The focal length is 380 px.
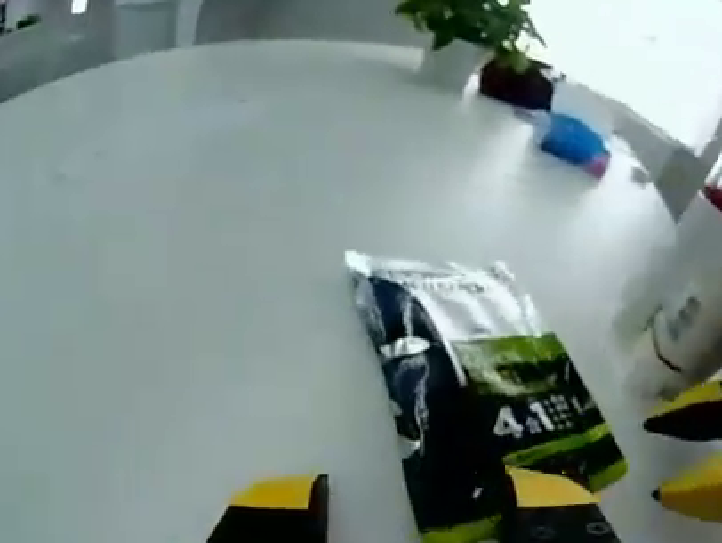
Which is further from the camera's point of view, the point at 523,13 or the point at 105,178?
the point at 523,13

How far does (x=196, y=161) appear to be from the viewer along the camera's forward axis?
11.15 inches

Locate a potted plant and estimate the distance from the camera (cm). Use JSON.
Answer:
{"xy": [470, 9], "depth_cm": 69.2}

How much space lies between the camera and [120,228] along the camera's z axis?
0.670 ft

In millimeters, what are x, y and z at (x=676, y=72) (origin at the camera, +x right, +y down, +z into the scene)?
(1631, -1160, 1276)

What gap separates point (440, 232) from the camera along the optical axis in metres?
0.266

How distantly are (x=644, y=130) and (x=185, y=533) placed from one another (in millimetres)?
2208

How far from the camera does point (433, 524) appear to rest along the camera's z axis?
0.113 metres

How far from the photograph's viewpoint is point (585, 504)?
0.236 feet

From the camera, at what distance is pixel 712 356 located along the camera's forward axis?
14.9 centimetres

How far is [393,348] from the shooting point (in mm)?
174

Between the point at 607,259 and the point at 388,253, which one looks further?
the point at 607,259

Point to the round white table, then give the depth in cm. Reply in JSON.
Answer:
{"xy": [96, 285], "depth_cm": 16.7}

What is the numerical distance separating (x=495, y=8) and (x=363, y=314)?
878mm

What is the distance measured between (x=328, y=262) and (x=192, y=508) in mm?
147

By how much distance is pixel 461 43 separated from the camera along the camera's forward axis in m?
0.751

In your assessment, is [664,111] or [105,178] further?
[664,111]

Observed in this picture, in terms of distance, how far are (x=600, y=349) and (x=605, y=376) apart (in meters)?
0.023

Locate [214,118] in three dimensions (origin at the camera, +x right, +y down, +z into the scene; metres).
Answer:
(-0.161, -0.168, 0.365)
